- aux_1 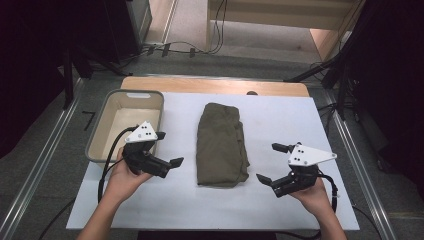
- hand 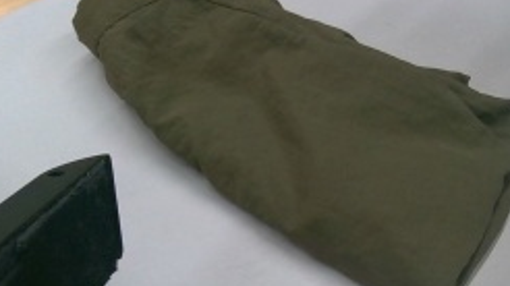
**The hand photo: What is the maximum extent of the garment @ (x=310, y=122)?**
29.9 centimetres

